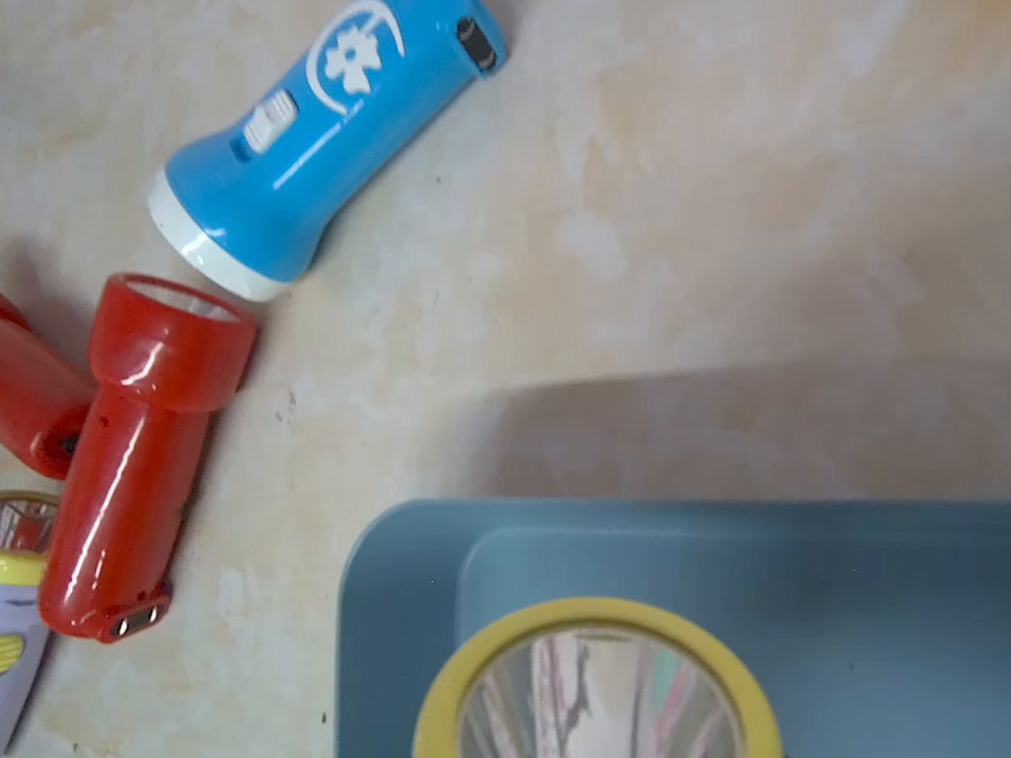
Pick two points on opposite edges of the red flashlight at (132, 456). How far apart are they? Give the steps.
Physical size ≈ 12.3 cm
Opposite edges: (74, 635), (187, 288)
Size in pixels = sqrt((187 - 74)^2 + (635 - 288)^2) = 365 px
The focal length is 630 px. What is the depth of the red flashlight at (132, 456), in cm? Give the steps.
Distance from the camera = focal length * physical size / size in pixels = 630 * 12.3 / 365 = 21.2 cm
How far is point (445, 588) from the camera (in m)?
0.19
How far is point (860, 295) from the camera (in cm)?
16.0
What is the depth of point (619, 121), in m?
0.19
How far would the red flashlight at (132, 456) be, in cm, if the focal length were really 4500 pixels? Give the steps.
Distance from the camera = focal length * physical size / size in pixels = 4500 * 12.3 / 365 = 151.6 cm
